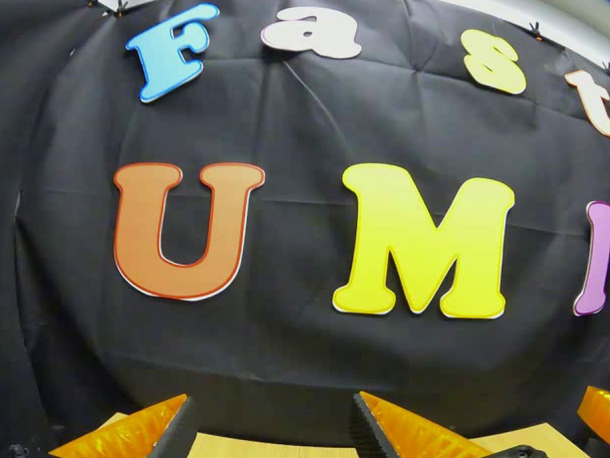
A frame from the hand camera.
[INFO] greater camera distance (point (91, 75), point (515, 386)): point (91, 75)
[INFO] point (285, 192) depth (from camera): 54.9 cm
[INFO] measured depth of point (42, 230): 50.0 cm
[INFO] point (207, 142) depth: 57.6 cm
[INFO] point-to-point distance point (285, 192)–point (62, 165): 49.0 cm
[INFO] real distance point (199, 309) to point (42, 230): 40.0 cm
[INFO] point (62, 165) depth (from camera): 52.8 cm
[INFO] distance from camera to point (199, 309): 51.8 cm
